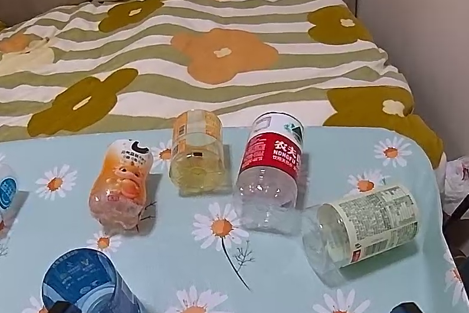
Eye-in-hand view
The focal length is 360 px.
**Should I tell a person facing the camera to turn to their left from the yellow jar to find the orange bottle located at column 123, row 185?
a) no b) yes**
a

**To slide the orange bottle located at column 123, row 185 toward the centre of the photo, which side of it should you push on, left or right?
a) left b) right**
a

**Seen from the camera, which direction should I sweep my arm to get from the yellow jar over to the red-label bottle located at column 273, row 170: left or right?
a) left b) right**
b

